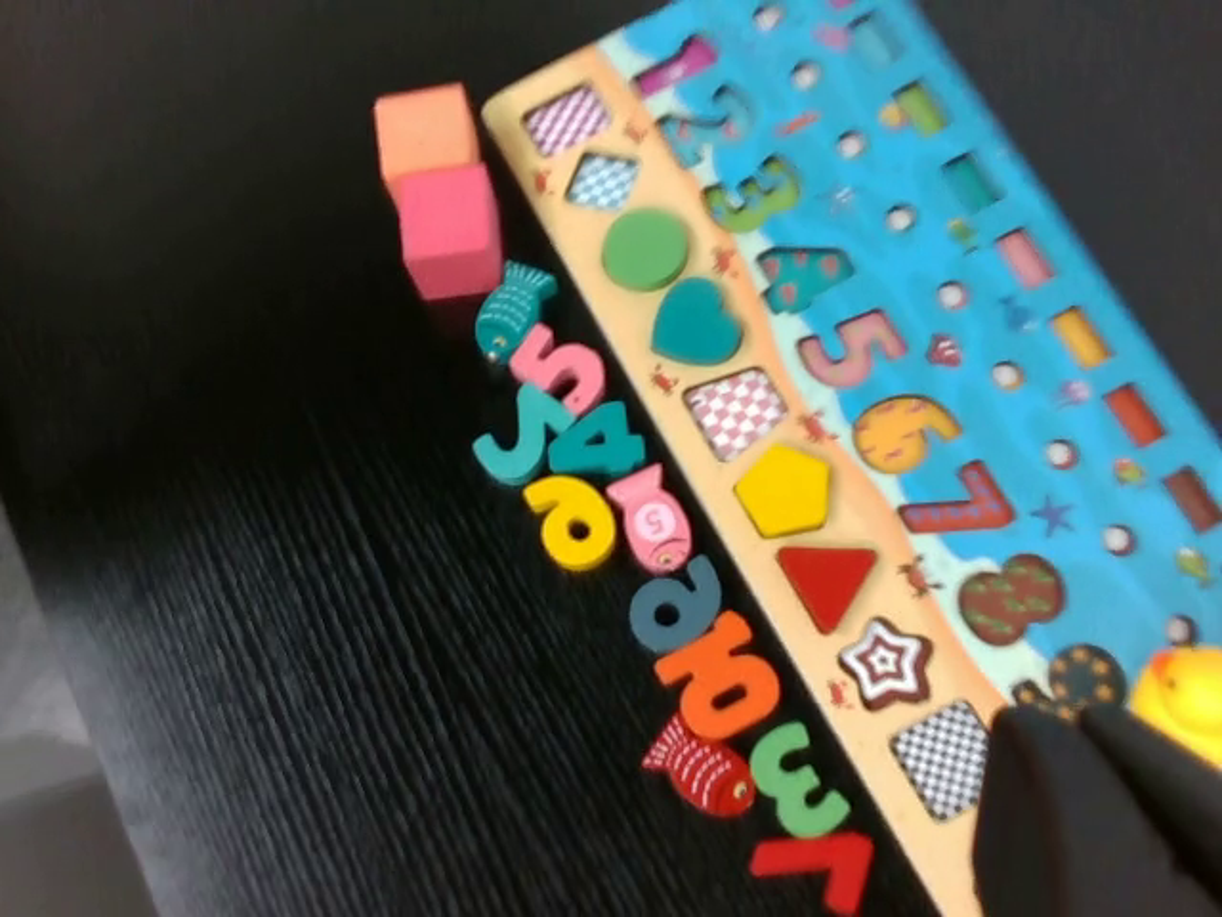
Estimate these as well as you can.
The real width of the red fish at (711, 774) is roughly 2 cm.
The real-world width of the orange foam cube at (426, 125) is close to 4 cm.
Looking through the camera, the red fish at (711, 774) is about 42 cm away.
